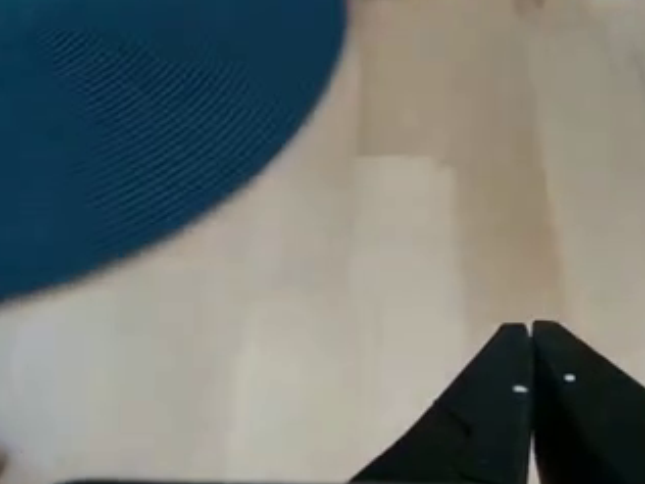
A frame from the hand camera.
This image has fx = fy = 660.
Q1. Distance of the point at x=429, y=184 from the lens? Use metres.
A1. 0.32 m

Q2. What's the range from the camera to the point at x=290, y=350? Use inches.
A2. 11 in

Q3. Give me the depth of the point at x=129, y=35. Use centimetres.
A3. 40 cm

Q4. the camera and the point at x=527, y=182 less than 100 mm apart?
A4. No

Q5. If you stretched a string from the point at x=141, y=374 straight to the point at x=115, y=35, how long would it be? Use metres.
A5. 0.21 m

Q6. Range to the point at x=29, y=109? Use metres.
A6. 0.37 m

